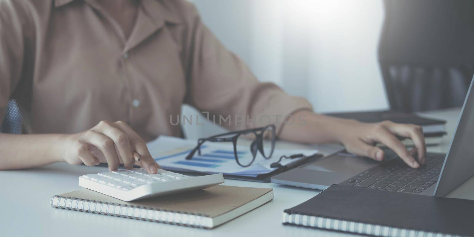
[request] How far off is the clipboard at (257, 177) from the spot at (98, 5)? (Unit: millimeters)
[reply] 555 millimeters
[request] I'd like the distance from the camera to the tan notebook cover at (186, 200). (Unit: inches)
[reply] 27.0 inches
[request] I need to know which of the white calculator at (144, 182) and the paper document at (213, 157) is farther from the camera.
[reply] The paper document
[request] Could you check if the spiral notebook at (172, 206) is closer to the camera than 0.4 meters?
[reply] Nope
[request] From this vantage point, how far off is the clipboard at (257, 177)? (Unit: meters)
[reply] 0.846 meters
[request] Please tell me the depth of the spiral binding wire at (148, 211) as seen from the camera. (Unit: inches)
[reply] 25.9 inches
